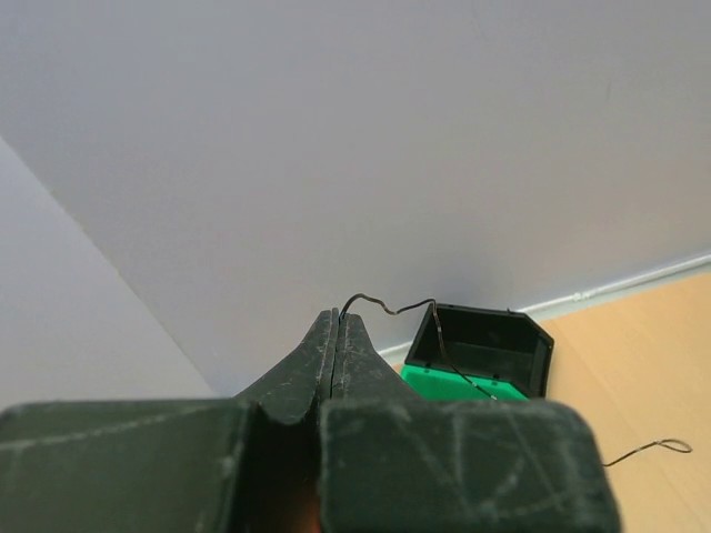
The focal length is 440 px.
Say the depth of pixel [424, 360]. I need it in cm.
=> approx. 63.9 cm
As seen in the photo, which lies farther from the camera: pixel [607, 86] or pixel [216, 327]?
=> pixel [216, 327]
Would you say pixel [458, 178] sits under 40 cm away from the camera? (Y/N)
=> N
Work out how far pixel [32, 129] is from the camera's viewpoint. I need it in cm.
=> approx. 44.1 cm
